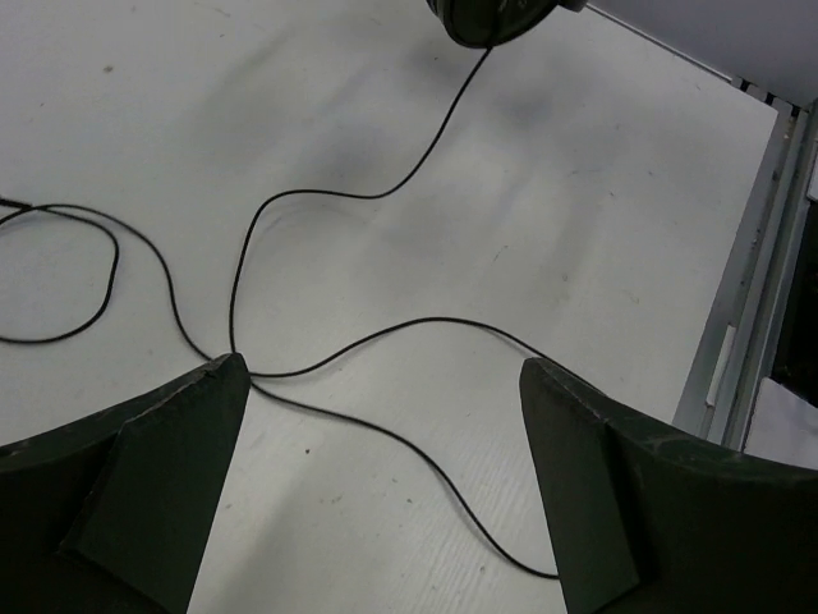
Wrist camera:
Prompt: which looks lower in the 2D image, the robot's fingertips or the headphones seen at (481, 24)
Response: the robot's fingertips

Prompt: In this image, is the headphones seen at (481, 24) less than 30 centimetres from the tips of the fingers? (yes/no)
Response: yes

